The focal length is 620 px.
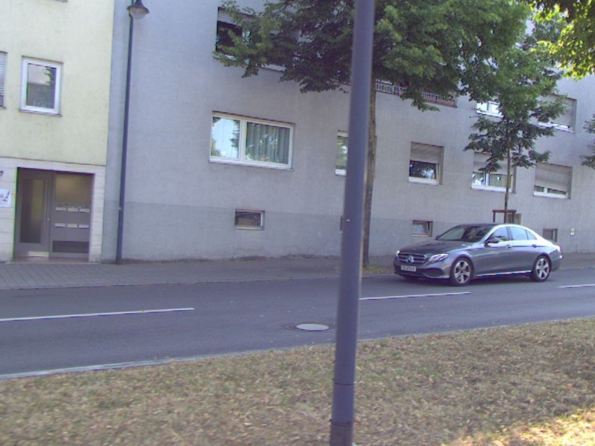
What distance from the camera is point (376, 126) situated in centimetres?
2016

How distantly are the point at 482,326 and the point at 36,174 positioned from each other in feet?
42.4

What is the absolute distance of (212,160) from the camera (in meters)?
17.2

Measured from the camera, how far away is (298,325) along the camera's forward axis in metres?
8.20

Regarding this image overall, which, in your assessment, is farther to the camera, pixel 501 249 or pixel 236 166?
pixel 236 166

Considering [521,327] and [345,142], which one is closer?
[345,142]

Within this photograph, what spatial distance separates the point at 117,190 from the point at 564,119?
19.0 meters

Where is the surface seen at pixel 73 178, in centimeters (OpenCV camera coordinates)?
(-591, -114, 1660)

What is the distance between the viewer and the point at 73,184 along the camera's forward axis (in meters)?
16.6

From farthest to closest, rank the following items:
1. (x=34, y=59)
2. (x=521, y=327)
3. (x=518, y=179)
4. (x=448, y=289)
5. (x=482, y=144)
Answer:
(x=518, y=179) → (x=482, y=144) → (x=34, y=59) → (x=448, y=289) → (x=521, y=327)

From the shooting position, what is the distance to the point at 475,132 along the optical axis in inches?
811

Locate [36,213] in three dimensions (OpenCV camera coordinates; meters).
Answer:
(-6.79, -0.24, 16.38)

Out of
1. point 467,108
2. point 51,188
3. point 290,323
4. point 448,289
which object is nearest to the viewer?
point 290,323

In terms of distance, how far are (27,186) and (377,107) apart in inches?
423

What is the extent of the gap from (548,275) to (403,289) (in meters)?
5.98

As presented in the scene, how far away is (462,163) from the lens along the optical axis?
22.5 m

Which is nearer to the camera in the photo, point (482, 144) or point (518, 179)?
point (482, 144)

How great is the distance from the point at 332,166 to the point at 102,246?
7.47 m

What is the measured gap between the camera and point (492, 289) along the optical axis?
1258 cm

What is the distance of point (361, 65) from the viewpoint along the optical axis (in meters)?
3.53

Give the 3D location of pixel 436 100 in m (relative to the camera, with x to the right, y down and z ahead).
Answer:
(4.88, -4.13, 21.49)

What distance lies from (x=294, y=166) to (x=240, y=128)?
2015 mm

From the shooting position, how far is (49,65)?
49.4 ft
